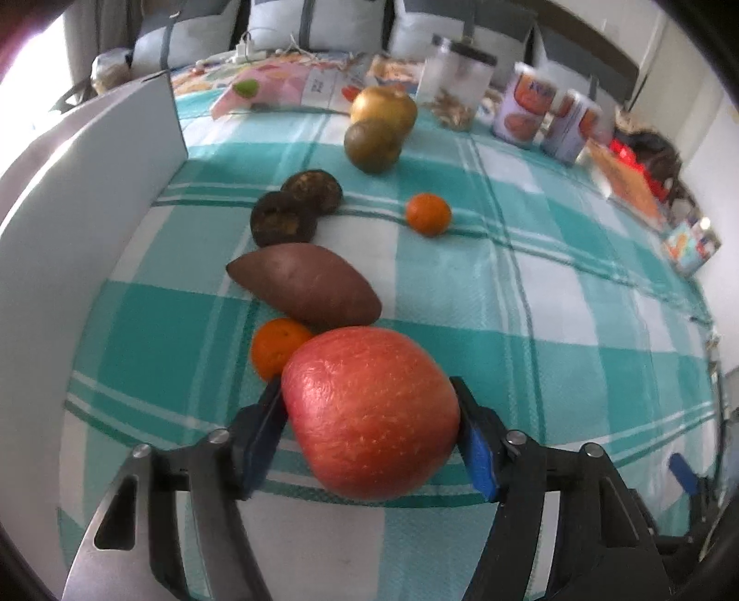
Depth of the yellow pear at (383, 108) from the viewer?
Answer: It's about 217 mm away.
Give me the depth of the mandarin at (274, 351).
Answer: Depth: 119 mm.
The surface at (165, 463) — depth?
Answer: 60 mm or so.
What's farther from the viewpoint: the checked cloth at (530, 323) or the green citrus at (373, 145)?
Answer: The green citrus lies farther out.
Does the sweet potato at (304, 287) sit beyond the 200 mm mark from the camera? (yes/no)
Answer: no
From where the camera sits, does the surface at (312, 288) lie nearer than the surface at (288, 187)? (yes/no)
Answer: yes
